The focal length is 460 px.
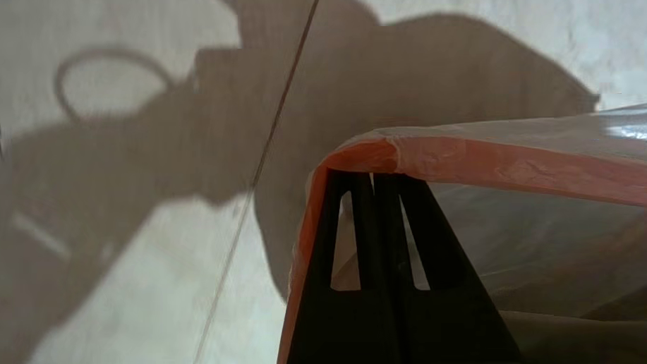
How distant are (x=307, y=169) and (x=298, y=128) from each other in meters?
0.033

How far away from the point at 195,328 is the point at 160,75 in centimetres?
20.7

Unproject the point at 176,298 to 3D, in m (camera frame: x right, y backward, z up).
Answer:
(-0.120, -0.378, -0.095)

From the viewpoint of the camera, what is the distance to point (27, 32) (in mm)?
328

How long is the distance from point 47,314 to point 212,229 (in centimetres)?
15.5

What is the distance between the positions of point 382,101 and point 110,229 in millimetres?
233

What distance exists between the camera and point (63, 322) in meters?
0.379

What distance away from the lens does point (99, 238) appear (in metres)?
0.361

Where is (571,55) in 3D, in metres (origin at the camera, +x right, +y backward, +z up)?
(0.188, -0.343, 0.096)

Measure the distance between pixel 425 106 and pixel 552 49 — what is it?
10.5 cm

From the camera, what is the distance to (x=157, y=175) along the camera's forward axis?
351 mm

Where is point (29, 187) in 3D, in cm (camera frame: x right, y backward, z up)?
(-22.5, -35.1, -0.5)

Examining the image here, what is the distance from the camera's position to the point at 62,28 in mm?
326

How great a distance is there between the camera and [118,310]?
37.8 cm

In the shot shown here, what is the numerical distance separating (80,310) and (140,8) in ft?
0.799

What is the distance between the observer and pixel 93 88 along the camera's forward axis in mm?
334

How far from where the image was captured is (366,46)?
33.7cm

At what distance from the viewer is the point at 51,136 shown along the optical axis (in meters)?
0.342
